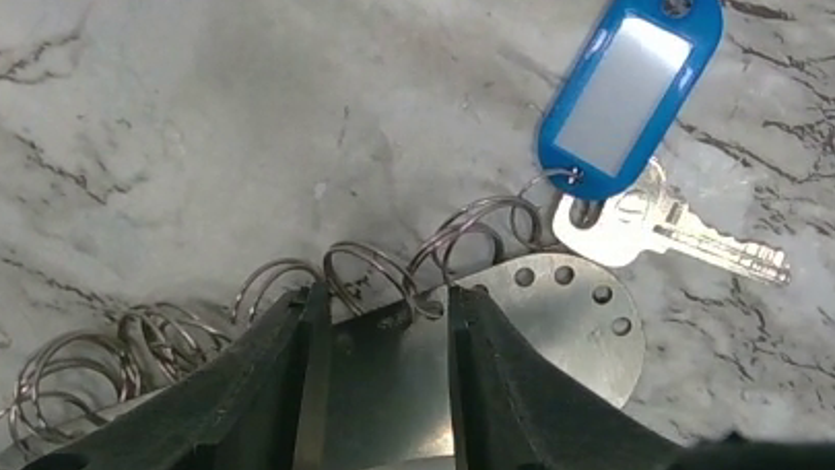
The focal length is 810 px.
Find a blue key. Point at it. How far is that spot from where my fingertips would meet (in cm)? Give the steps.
Where the fingertips would meet: at (384, 312), depth ≈ 14.9 cm
Blue key: at (650, 46), depth ≈ 16.1 cm
Forward = object depth − fingertip depth = 16.1 − 14.9 = 1.2 cm
Right of the fingertips ≈ 5.3 cm
Down from the fingertips ≈ -5.1 cm
Total distance = √(forward² + right² + down²) = √(1.2² + 5.3² + (-5.1)²) = 7.5 cm
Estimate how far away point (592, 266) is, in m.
0.172
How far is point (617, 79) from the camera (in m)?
0.163
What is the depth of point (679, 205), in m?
0.170
